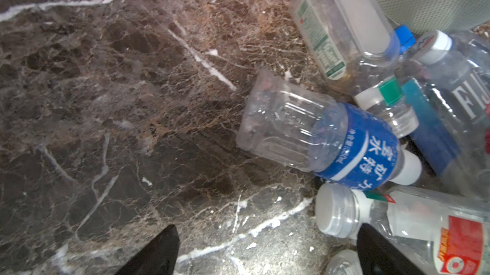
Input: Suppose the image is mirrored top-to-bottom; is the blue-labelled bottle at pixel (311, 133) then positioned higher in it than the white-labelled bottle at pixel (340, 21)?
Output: yes
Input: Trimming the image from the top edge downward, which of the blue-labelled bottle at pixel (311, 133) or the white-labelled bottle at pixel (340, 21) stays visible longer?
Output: the blue-labelled bottle
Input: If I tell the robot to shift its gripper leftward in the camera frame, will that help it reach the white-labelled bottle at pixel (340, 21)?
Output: no
